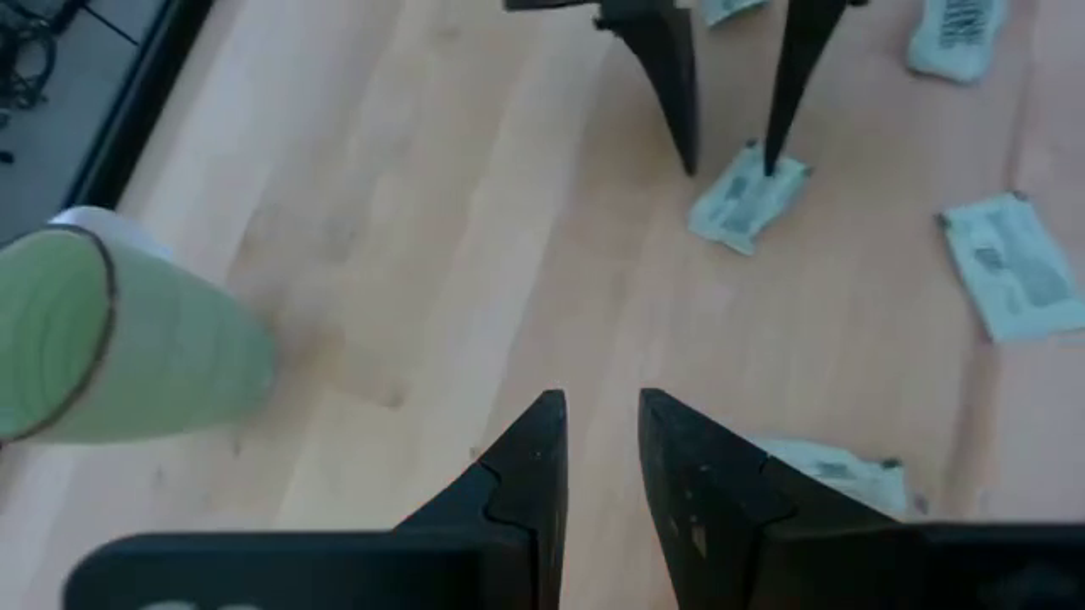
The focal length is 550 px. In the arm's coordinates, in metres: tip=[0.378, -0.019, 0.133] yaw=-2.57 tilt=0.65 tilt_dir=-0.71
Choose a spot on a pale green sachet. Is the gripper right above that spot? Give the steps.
Pale green sachet: pixel (1007, 255)
Going straight down, the gripper lands at: (640, 439)
Gap right in the picture: about 0.151 m
Gap up in the picture: about 0.070 m
Picture right, in the arm's axes = (cos(yaw), sin(yaw)) = (cos(-2.57), sin(-2.57)) = (-0.841, -0.541)
Picture up, in the arm's axes = (-sin(yaw), cos(yaw)) = (0.541, -0.841)
Move = gap right * picture right + gap up * picture up = 0.151 * (-0.841, -0.541) + 0.070 * (0.541, -0.841) = (-0.089, -0.141) m
New position = tip + move = (0.378, -0.019) + (-0.089, -0.141) = (0.289, -0.160) m
Length of the move = sqrt((-0.089)^2 + (-0.141)^2) = 0.167 m
Lined up (within 0.02 m)? 0.167 >= 0.02, so no
